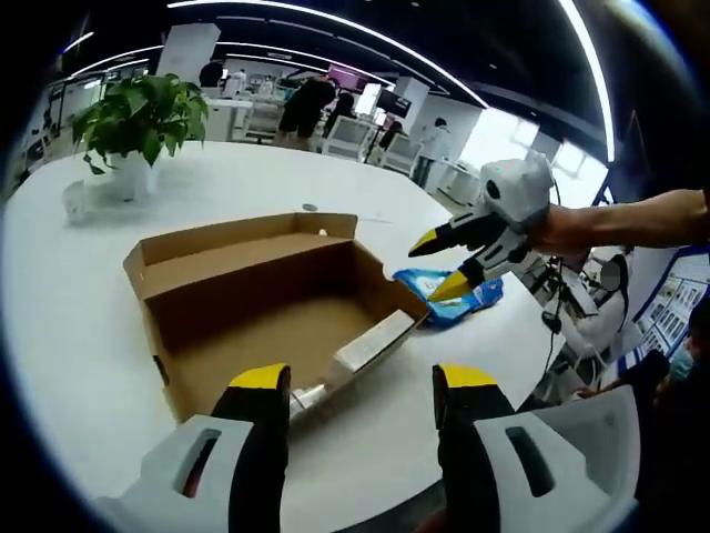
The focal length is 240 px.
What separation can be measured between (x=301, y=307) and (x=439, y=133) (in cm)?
384.0

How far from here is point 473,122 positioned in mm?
4762

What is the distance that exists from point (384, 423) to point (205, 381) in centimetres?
20.9

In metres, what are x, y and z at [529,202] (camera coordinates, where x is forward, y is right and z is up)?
(0.186, 0.166, 0.062)

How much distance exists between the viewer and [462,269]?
0.237m

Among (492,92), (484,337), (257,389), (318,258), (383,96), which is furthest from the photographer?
(492,92)

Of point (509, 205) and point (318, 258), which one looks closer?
point (509, 205)

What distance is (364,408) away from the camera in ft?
0.790

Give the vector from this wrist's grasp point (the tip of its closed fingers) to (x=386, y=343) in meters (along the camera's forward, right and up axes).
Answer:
(0.123, 0.027, -0.036)

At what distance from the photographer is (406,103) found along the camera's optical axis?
127.31 inches

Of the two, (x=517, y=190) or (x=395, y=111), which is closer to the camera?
(x=517, y=190)

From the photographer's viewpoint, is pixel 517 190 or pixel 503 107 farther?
pixel 503 107

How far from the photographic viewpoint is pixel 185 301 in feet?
0.602

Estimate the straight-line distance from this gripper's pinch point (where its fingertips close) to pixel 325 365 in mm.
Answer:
165

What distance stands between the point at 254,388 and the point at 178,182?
63.9cm

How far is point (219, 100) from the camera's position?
2.139 metres

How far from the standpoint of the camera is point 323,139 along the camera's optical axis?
2.439 meters

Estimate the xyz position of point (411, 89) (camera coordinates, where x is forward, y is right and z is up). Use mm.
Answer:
(5183, 1330, 4941)

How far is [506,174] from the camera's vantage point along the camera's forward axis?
192mm

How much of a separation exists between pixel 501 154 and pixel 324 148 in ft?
13.902

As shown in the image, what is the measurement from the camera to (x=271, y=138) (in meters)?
2.472

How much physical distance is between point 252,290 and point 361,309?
0.168 m

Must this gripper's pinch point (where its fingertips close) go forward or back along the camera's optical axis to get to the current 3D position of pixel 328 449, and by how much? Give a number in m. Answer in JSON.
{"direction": "forward", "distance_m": 0.063}

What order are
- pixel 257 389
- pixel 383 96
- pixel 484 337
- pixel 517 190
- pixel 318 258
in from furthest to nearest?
1. pixel 383 96
2. pixel 484 337
3. pixel 318 258
4. pixel 517 190
5. pixel 257 389

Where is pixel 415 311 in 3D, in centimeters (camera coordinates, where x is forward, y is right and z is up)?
(29.5, 6.7, -6.1)

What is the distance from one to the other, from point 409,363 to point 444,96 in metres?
7.473

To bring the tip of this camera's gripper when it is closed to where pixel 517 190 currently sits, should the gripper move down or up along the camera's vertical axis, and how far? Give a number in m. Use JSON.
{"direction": "up", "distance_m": 0.123}
